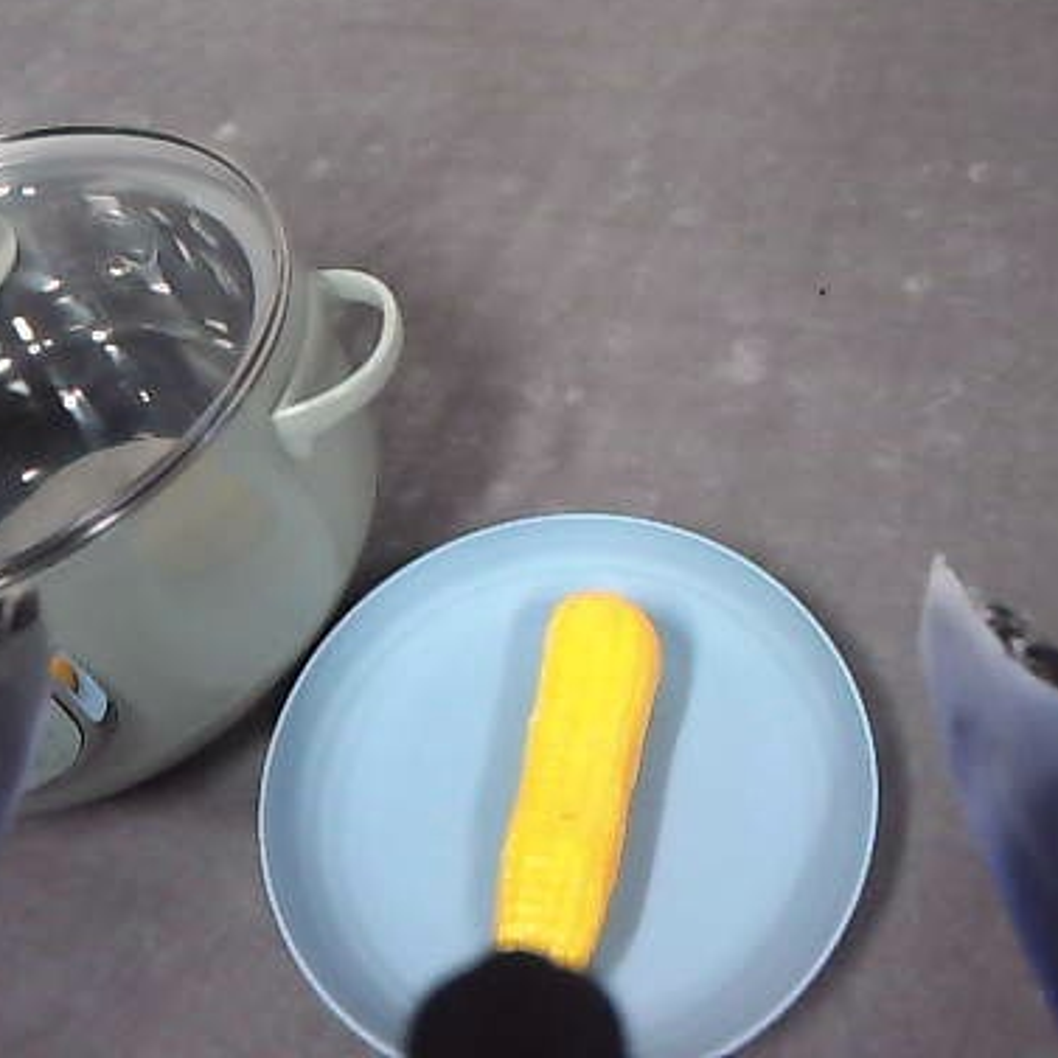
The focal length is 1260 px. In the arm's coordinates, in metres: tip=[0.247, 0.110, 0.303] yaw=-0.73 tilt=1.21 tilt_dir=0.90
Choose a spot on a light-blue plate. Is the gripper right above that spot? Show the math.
Light-blue plate: at (391, 778)
Spot straight below the gripper: below the image
Gap right in the image ~ -0.077 m
Gap up in the image ~ 0.150 m
Image right, in the arm's axes = (cos(yaw), sin(yaw)) = (cos(-0.73), sin(-0.73)) = (0.745, -0.667)
Image up, in the arm's axes = (-sin(yaw), cos(yaw)) = (0.667, 0.745)
Move = gap right * image right + gap up * image up = -0.077 * (0.745, -0.667) + 0.150 * (0.667, 0.745) = (0.043, 0.163) m
Target = tip + move = (0.247, 0.110) + (0.043, 0.163) = (0.290, 0.273) m
Length of the move = sqrt(0.043**2 + 0.163**2) = 0.169 m
Lined up (within 0.02 m)? 0.169 >= 0.02, so no
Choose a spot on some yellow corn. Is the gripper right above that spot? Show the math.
Yellow corn: at (601, 652)
Spot straight below the gripper: below the image
Gap right in the image ~ 0.000 m
Gap up in the image ~ 0.168 m
Image right, in the arm's axes = (cos(yaw), sin(yaw)) = (cos(-0.73), sin(-0.73)) = (0.745, -0.667)
Image up, in the arm's axes = (-sin(yaw), cos(yaw)) = (0.667, 0.745)
Move = gap right * image right + gap up * image up = 0.000 * (0.745, -0.667) + 0.168 * (0.667, 0.745) = (0.112, 0.125) m
Target = tip + move = (0.247, 0.110) + (0.112, 0.125) = (0.359, 0.235) m
Length of the move = sqrt(0.112**2 + 0.125**2) = 0.168 m
Lined up (within 0.02 m)? 0.168 >= 0.02, so no
